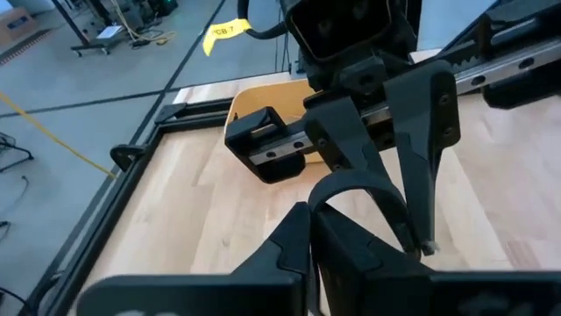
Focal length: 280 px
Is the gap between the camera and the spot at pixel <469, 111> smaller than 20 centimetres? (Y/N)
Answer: N.
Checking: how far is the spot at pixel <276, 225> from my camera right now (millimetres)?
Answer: Approx. 395 millimetres.
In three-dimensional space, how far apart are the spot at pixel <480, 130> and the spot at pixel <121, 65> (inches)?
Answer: Approx. 152 inches.
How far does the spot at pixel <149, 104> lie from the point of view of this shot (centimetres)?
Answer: Approx. 254 centimetres.
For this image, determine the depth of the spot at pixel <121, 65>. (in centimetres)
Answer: Approx. 337 centimetres.
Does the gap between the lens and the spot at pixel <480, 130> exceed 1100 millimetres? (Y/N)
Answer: N.
